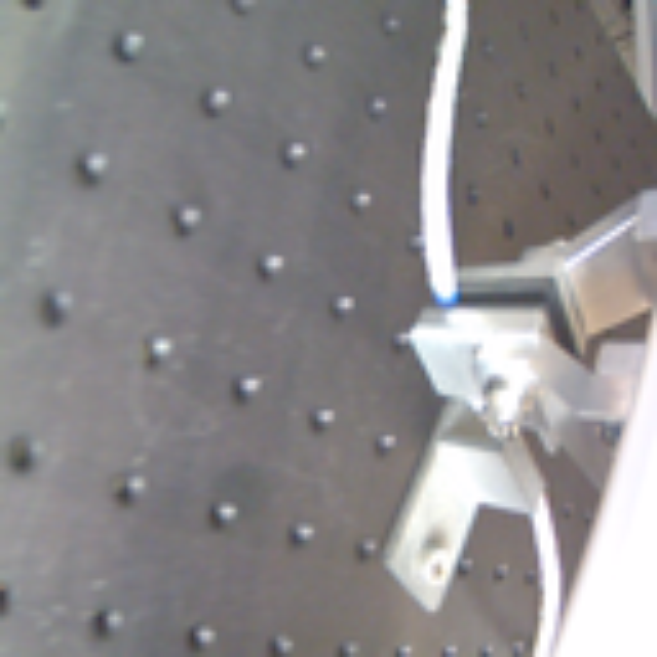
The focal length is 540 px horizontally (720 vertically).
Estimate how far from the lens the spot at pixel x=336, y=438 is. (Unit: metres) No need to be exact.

0.15

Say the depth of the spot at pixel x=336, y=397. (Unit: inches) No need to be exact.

6

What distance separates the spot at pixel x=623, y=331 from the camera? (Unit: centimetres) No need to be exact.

27

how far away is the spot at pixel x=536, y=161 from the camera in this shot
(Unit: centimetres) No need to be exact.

22

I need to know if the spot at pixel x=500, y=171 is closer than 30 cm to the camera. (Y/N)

Y

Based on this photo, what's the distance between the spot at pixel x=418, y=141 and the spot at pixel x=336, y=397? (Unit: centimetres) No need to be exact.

7

